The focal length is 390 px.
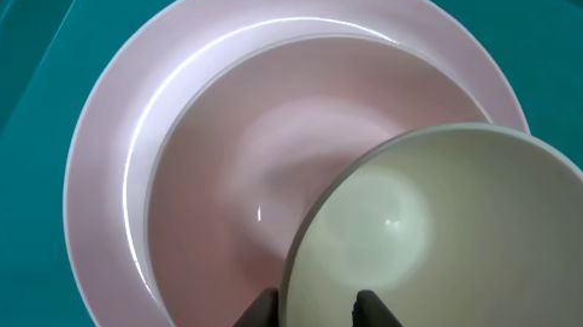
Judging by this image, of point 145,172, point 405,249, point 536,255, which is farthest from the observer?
point 145,172

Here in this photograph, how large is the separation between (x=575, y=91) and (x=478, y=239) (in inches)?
4.38

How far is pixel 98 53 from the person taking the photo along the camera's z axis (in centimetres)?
17.6

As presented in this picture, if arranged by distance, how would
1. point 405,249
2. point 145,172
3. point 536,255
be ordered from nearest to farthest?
point 536,255 → point 405,249 → point 145,172

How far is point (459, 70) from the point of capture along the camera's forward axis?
0.523 feet

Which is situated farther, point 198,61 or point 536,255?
point 198,61

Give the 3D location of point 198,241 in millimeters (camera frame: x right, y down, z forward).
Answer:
(-37, 31, 159)

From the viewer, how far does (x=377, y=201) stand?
0.470 ft

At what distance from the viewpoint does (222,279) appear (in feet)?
0.529

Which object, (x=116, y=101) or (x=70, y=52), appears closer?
(x=116, y=101)

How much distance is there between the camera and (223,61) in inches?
6.48

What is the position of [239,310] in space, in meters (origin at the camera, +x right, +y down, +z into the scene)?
(-0.021, 0.060, 0.161)

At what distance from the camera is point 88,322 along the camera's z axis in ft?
0.565

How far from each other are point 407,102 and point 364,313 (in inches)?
4.17

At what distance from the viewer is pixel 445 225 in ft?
0.429

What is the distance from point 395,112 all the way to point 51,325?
173mm

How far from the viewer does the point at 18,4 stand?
164mm

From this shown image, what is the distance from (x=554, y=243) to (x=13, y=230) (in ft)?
0.664

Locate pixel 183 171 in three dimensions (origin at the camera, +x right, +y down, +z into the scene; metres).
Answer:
(-0.042, 0.003, 0.157)

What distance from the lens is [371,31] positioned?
0.168 metres

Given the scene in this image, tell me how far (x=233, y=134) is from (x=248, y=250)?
4.9 centimetres

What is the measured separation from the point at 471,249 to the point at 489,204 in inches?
0.68

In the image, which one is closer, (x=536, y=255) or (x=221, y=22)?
(x=536, y=255)
